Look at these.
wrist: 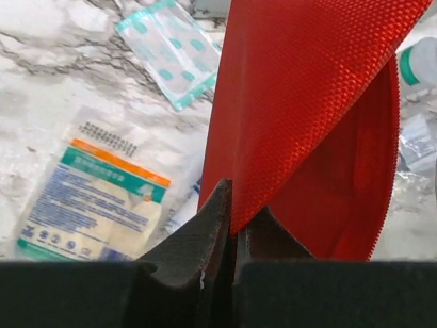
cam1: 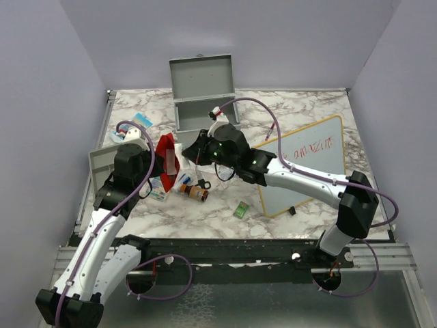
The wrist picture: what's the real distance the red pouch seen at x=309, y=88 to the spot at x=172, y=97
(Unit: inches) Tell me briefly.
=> It's about 10.6 inches.
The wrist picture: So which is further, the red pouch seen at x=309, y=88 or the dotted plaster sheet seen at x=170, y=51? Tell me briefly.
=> The dotted plaster sheet, I'd say.
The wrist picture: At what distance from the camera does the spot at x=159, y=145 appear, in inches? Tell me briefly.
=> Somewhere near 13.7 inches.
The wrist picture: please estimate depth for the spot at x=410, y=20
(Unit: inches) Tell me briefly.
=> I'd say 3.3 inches.
